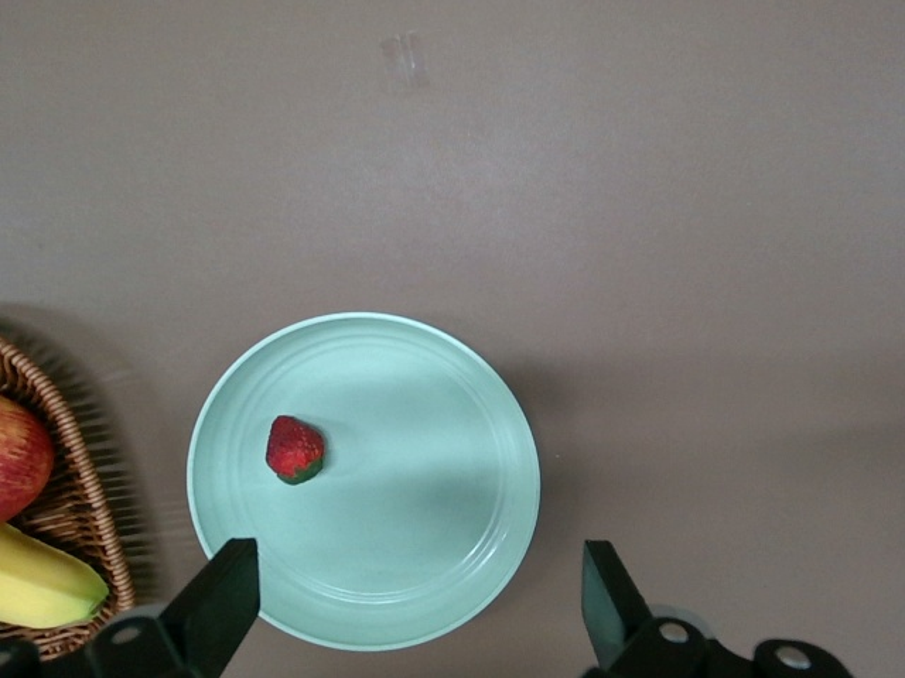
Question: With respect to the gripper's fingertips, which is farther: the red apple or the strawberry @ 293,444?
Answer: red apple

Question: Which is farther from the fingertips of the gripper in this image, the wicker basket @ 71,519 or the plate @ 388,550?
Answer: wicker basket

